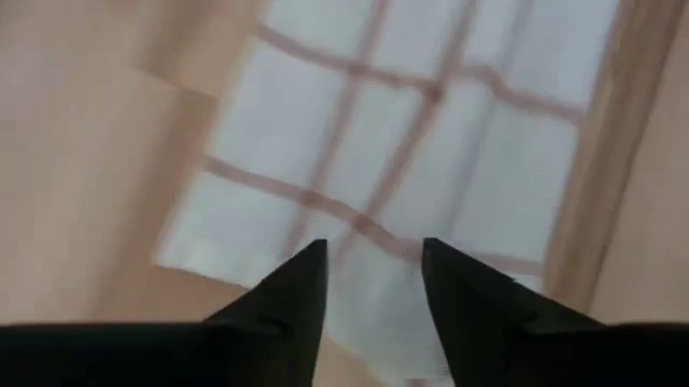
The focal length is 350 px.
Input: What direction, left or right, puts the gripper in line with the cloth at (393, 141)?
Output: right
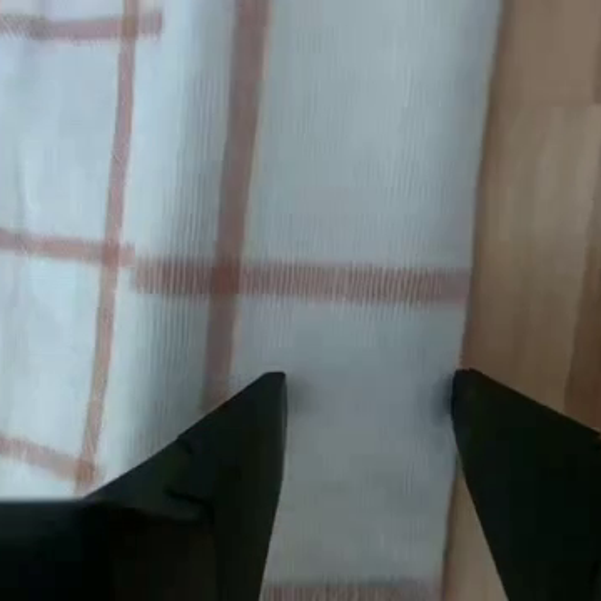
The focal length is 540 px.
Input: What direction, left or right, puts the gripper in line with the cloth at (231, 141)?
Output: left
